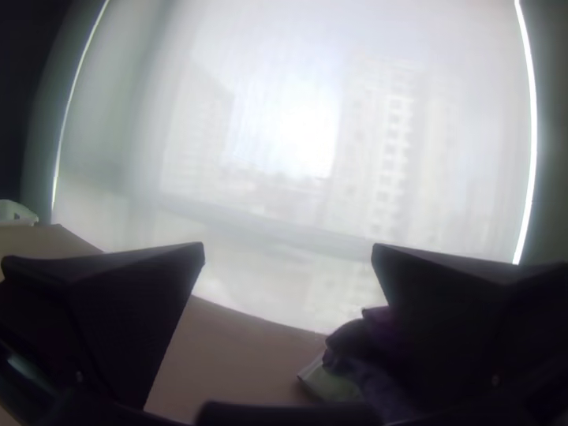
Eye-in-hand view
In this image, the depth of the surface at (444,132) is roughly 64.1 cm.
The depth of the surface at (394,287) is 8.8 cm.
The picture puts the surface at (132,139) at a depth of 83.9 cm.
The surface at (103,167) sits 88.2 cm from the camera.
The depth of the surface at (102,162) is 88.2 cm.
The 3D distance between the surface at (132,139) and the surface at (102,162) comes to 19.4 cm.
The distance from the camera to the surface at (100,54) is 84.3 cm.
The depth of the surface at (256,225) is 79.4 cm.
